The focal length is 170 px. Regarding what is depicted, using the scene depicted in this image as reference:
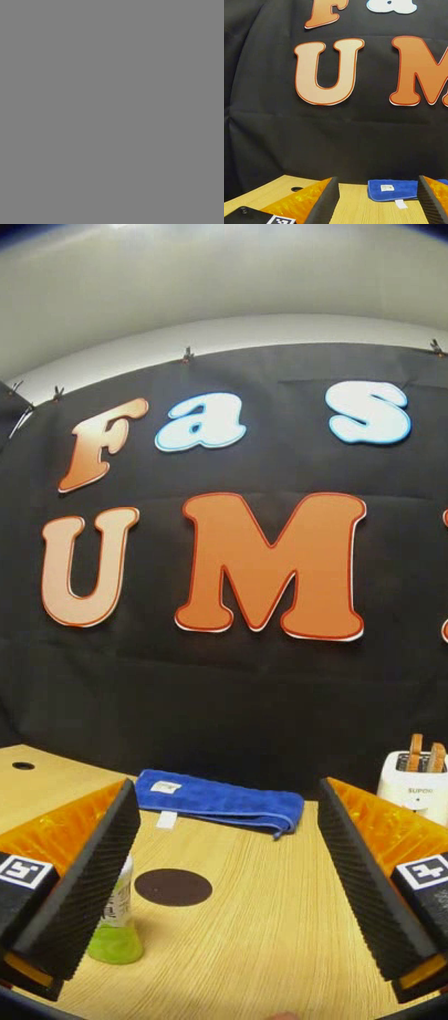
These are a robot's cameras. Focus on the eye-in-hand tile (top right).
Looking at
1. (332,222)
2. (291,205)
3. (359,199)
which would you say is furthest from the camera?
(359,199)

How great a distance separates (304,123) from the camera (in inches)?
27.64

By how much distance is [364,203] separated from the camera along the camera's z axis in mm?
513

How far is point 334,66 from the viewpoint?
666 millimetres

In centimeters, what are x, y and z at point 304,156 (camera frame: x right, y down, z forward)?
(-14.4, 22.0, 71.5)

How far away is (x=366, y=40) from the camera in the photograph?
2.058 ft

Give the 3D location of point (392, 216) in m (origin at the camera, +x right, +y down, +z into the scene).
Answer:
(0.145, 0.365, 0.401)

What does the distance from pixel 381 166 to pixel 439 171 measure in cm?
25.0

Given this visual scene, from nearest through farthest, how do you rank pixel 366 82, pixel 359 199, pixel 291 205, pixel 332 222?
pixel 291 205, pixel 332 222, pixel 359 199, pixel 366 82

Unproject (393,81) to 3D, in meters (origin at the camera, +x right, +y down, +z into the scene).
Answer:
(0.218, -0.135, 0.611)

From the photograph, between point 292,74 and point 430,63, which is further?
point 292,74

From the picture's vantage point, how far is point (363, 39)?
2.068 ft

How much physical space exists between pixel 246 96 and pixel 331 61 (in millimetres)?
427

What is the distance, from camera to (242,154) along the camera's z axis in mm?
699

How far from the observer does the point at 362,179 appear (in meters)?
0.666

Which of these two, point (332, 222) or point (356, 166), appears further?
point (356, 166)

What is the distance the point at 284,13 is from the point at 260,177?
0.918m

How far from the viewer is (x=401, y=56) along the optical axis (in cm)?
59.0

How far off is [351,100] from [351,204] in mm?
436

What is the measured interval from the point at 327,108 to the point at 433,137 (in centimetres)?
44.1

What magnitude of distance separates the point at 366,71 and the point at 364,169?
1.473 feet

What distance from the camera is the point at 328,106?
675 millimetres

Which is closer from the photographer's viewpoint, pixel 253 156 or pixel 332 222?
pixel 332 222
